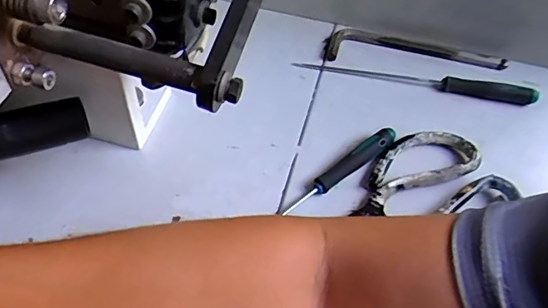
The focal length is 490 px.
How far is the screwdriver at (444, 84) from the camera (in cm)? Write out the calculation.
Opposite edges: (293, 62), (534, 101)
True size across the view: about 23.2 cm
Size in pixels = sqrt((534 - 293)^2 + (101 - 62)^2) = 244 px
Distance = focal length * true size / size in pixels = 490 * 23.2 / 244 = 46.6 cm
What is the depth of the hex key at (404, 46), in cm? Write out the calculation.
Opposite edges: (324, 51), (506, 60)
True size across the view: about 18.3 cm
Size in pixels = sqrt((506 - 324)^2 + (60 - 51)^2) = 182 px
Distance = focal length * true size / size in pixels = 490 * 18.3 / 182 = 49.3 cm
